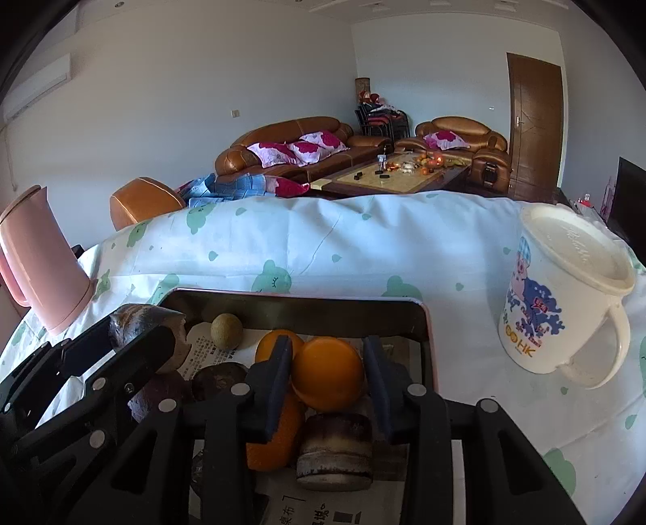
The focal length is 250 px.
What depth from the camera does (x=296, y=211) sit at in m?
0.248

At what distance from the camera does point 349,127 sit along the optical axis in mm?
3219

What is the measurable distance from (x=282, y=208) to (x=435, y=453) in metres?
0.246

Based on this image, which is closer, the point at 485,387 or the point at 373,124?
the point at 485,387

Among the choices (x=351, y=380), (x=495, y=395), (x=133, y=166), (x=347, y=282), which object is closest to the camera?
(x=351, y=380)

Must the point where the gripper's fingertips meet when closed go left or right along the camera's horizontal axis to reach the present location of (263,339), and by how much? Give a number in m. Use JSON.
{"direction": "left", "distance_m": 0.042}

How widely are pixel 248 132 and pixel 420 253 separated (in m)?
2.983

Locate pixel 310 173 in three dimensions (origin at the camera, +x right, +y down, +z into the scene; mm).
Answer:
(-137, -951, 2122)

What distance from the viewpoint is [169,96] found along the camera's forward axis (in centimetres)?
159.2

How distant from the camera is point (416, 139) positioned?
2.809 metres

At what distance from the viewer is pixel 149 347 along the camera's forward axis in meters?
0.089

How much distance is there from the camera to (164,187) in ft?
3.555

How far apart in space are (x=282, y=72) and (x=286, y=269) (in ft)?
11.416

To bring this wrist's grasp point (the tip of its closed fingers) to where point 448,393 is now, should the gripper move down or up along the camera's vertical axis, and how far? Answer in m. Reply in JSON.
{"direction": "down", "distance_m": 0.039}

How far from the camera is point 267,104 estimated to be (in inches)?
97.37

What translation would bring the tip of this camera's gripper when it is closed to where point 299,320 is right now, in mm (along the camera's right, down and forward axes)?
(-20, -6, 47)

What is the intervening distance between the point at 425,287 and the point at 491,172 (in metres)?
3.022

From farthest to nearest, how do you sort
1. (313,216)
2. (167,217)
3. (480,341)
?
(167,217) → (313,216) → (480,341)

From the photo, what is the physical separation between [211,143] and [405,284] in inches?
109.46

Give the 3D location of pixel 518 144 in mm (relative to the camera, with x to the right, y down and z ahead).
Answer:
(2910, -2019, 2470)

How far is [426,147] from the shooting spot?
2.659 metres

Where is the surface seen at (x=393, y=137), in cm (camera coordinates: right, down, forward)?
(103.9, -214.4, 324.8)

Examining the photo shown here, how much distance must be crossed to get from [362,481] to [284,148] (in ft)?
8.440

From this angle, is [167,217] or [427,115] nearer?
[167,217]

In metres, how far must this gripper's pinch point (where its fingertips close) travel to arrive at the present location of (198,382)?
0.086

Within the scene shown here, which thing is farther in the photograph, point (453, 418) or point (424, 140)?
point (424, 140)

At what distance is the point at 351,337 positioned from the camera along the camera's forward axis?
0.589 feet
